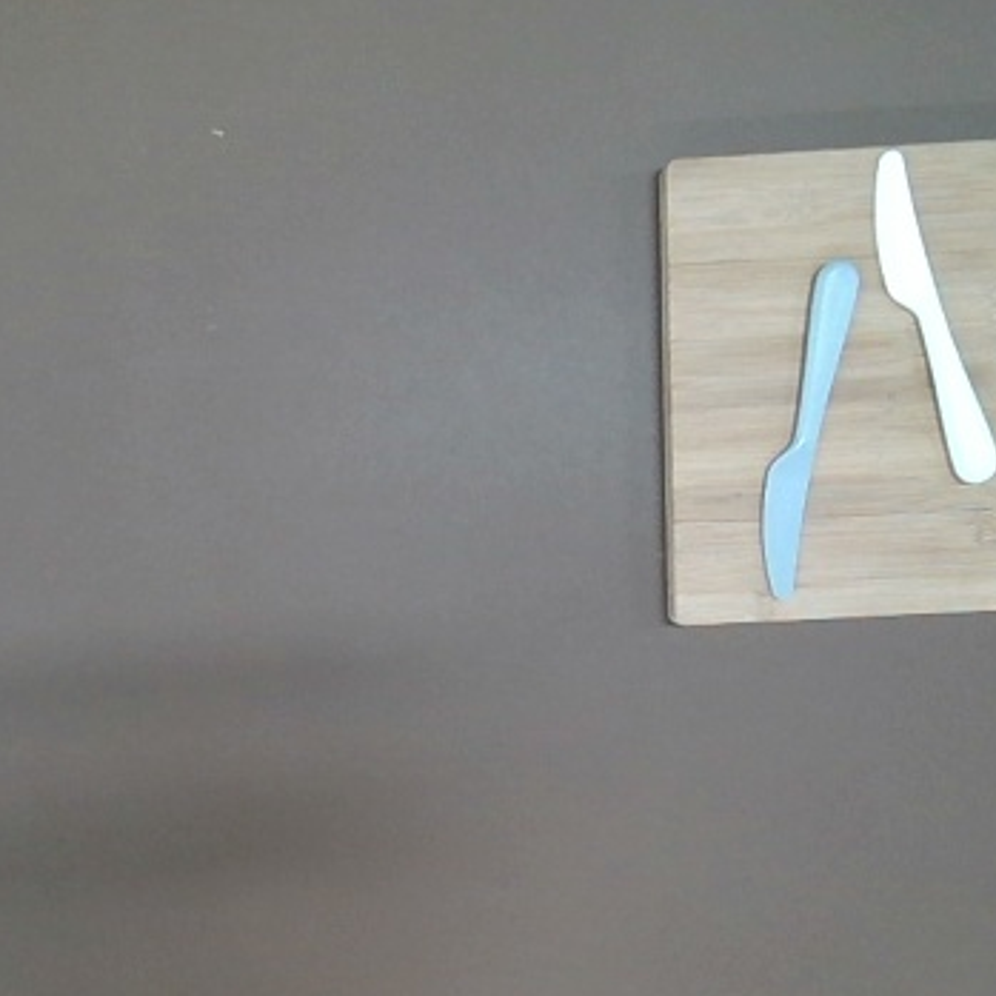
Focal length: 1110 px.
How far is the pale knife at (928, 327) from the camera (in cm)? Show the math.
True size ≈ 17.2 cm
Edges: (876, 167), (978, 482)
Apparent size = √((978 − 876)² + (482 − 167)²) = 331 px
Depth = focal length × true size / apparent size = 1110 × 17.2 / 331 = 57.7 cm
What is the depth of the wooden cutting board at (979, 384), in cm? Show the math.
True size ≈ 24.1 cm
Edges: (968, 145), (991, 609)
Apparent size = √((991 − 968)² + (609 − 145)²) = 465 px
Depth = focal length × true size / apparent size = 1110 × 24.1 / 465 = 57.5 cm
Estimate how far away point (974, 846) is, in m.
0.62
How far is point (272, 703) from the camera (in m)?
0.61
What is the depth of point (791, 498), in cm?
58.2
